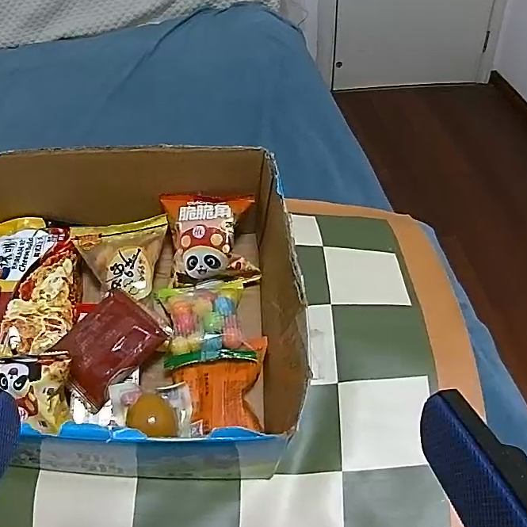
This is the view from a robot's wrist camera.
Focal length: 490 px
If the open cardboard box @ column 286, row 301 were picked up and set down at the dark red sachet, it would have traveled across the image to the left.
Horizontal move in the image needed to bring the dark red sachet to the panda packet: right.
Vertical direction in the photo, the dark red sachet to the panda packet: up.
